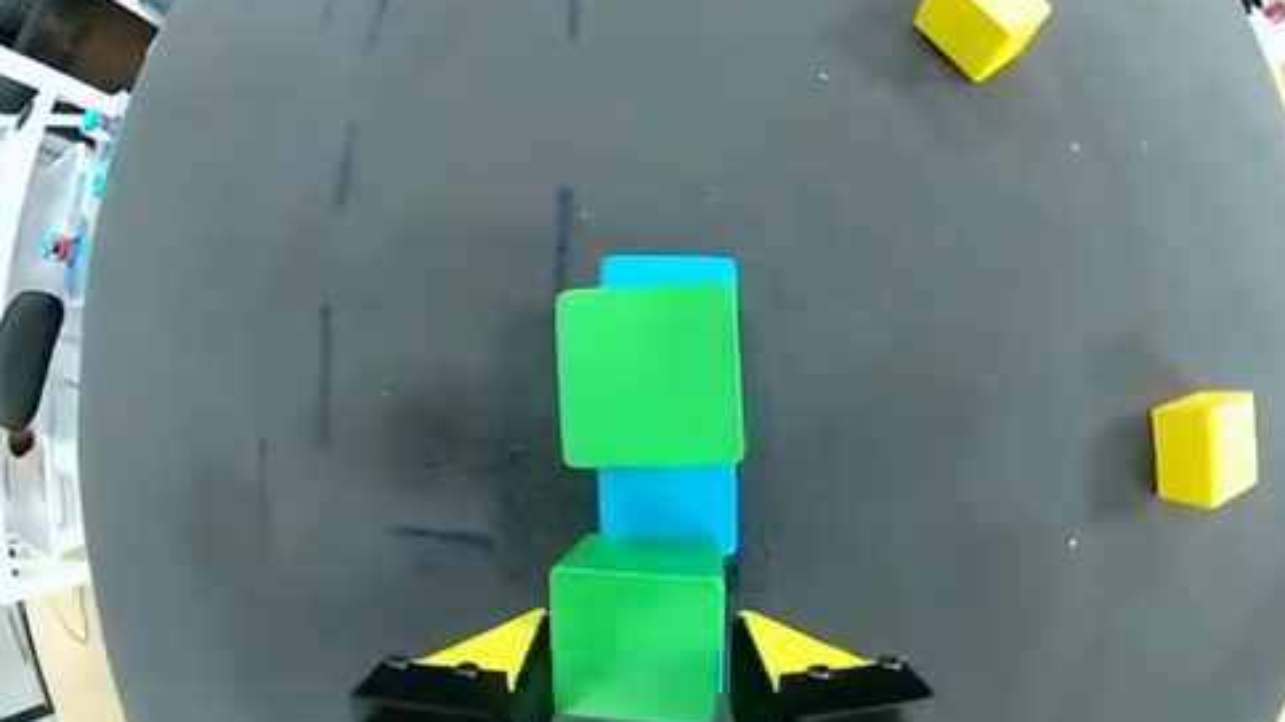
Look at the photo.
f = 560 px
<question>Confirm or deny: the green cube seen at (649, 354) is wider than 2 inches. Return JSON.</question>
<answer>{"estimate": false}</answer>
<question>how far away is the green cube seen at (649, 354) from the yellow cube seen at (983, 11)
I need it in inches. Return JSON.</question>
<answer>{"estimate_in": 5.7}</answer>
